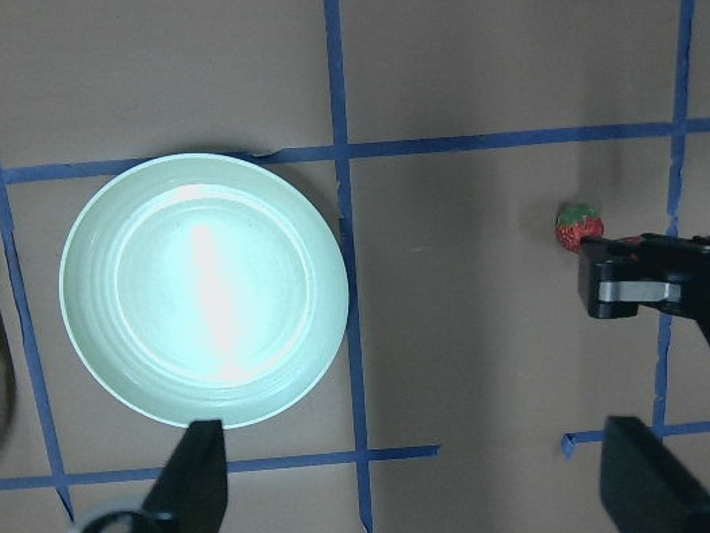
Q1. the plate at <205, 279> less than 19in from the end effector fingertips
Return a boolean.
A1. true

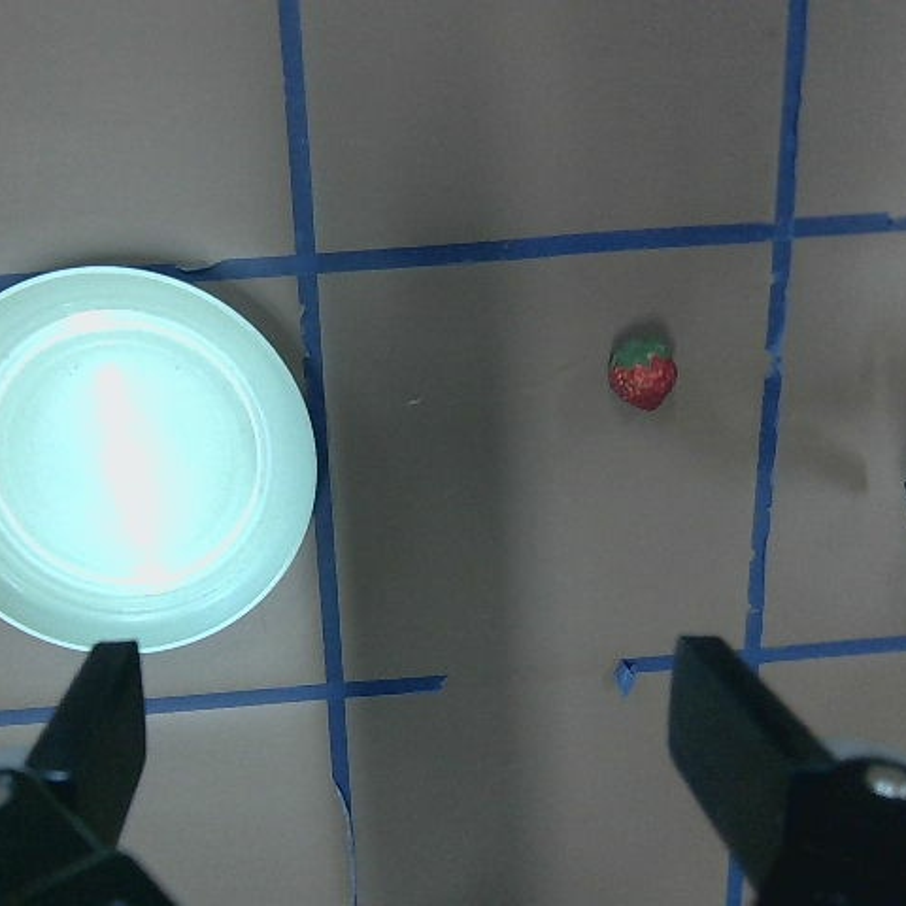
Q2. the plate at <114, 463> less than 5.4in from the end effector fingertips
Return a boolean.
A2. false

